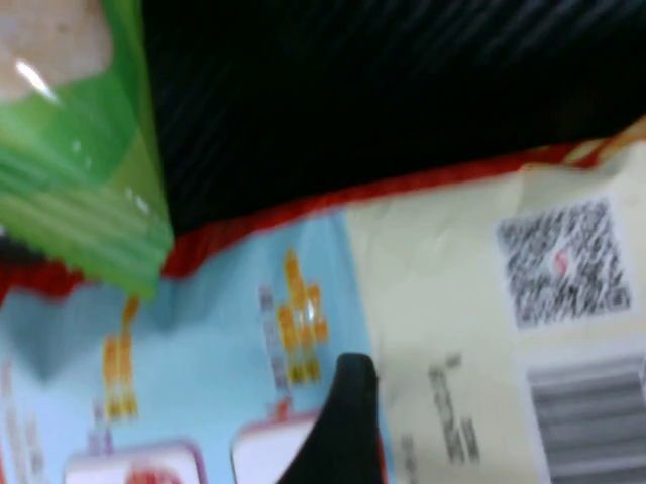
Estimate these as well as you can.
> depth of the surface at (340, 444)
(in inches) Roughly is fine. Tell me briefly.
From the lens, the surface at (340, 444) is about 3 inches away.
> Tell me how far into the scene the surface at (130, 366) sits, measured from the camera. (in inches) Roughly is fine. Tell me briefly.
From the viewpoint of this photo, the surface at (130, 366) is 5 inches away.
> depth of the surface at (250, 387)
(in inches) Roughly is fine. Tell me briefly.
Along the camera's viewing axis, the surface at (250, 387) is 5 inches out.
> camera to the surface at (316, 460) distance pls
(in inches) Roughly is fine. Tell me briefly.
The distance from the camera to the surface at (316, 460) is 3 inches.
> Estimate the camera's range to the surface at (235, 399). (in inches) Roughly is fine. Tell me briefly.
From where the picture was taken, the surface at (235, 399) is about 5 inches away.
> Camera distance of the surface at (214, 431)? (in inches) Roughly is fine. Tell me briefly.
The camera sees the surface at (214, 431) at a depth of 5 inches.
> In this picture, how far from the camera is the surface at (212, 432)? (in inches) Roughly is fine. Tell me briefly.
The distance from the camera to the surface at (212, 432) is 5 inches.
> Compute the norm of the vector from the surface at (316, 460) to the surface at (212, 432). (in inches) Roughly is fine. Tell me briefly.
Taking depth into account, the surface at (316, 460) and the surface at (212, 432) are 2 inches apart.
